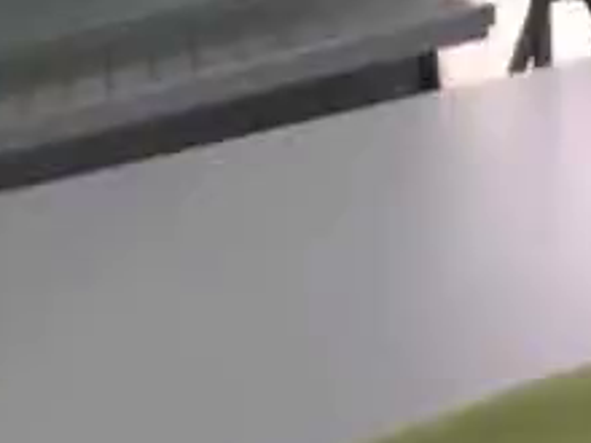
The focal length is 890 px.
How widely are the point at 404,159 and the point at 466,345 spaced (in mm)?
219

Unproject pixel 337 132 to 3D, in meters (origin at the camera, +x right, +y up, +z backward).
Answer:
(0.027, 0.063, -0.662)

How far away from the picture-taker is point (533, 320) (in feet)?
1.319

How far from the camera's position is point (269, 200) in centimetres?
57.0

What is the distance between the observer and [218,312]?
45.3 centimetres

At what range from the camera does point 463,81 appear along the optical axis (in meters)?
1.564

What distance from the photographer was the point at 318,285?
1.509ft

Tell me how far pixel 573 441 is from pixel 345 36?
938mm

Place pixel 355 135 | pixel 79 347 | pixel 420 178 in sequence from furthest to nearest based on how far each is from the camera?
pixel 355 135
pixel 420 178
pixel 79 347

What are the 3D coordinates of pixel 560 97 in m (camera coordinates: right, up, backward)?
(0.177, 0.083, -0.640)

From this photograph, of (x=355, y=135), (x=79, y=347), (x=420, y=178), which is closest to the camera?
(x=79, y=347)

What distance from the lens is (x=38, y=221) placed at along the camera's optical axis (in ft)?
1.992

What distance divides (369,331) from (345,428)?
0.233ft

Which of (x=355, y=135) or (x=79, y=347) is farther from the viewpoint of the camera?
(x=355, y=135)

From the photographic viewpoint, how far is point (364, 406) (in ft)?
1.194

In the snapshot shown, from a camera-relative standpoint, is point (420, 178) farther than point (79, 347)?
Yes

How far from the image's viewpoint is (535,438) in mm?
246

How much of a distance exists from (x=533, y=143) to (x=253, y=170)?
18.2cm

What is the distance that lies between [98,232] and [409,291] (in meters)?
0.229

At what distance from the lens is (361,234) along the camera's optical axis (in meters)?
0.506

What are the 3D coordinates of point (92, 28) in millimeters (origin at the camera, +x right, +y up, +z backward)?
(-326, 306, -1404)

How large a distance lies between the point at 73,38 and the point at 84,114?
34.6 cm
